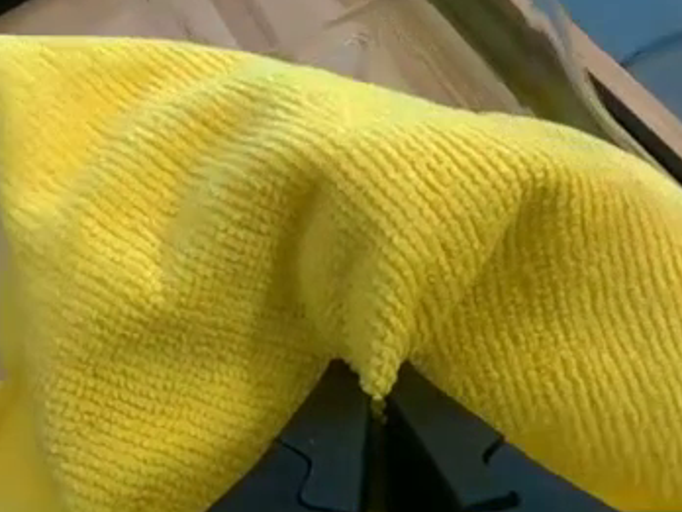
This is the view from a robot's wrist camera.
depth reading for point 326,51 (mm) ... 333
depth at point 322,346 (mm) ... 117
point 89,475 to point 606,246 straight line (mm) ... 100
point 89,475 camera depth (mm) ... 113
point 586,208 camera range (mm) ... 108
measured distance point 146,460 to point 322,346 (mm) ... 39
